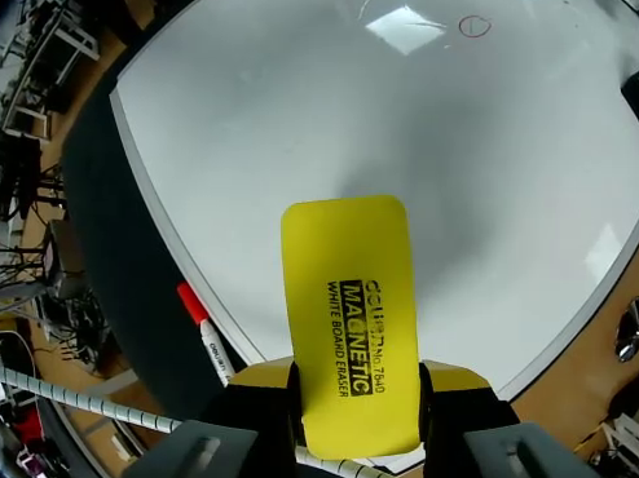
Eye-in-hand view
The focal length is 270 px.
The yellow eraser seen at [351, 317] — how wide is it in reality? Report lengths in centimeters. Somewhere near 4.6 cm.
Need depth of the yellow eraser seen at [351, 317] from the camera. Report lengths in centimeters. I'd estimate 9.5 cm.
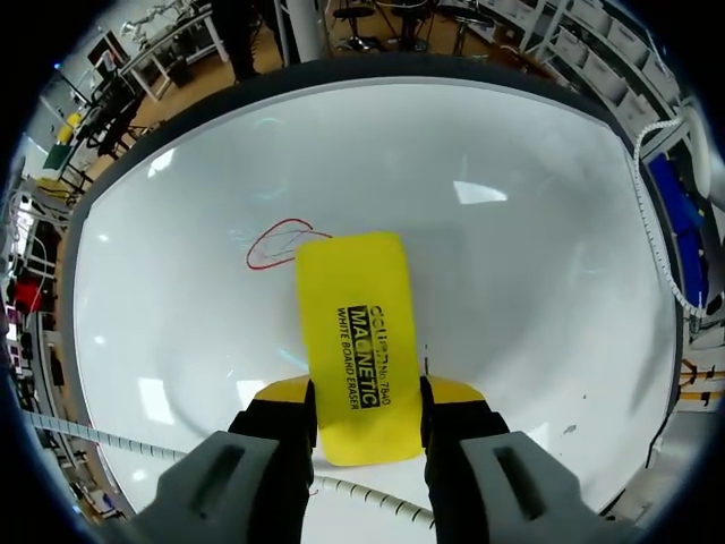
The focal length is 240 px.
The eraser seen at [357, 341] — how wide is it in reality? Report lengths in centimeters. Somewhere near 4.5 cm.
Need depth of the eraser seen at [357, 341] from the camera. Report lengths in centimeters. I'd estimate 9.5 cm.
